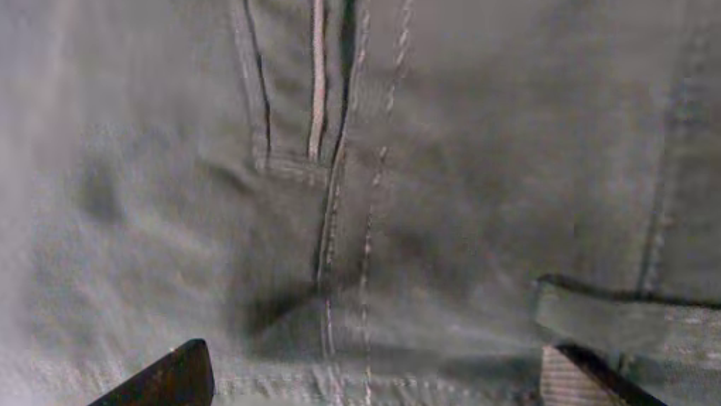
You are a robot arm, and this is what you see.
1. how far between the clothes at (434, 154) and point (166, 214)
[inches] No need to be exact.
3 inches
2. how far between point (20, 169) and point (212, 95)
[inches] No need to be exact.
3 inches
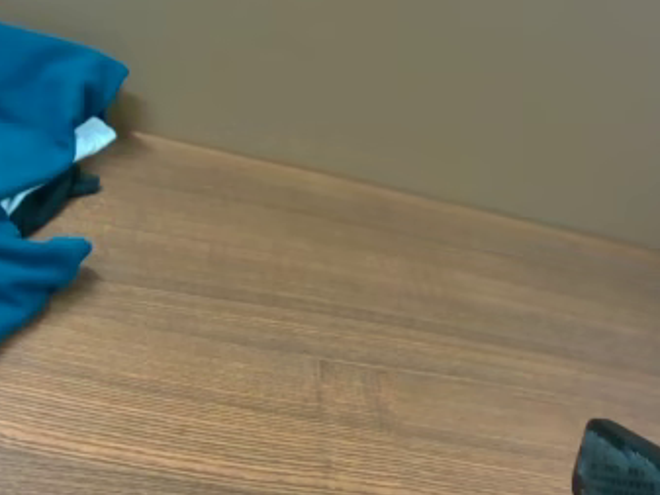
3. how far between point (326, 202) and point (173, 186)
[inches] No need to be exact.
6 inches
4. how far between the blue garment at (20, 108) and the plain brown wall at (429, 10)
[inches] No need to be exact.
14 inches
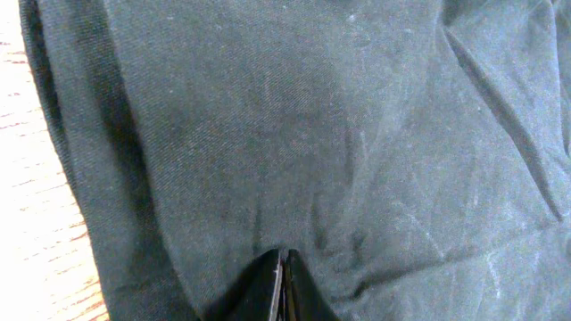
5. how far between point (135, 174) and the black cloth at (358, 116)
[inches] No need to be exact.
3 inches
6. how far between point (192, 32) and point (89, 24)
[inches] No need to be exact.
1 inch
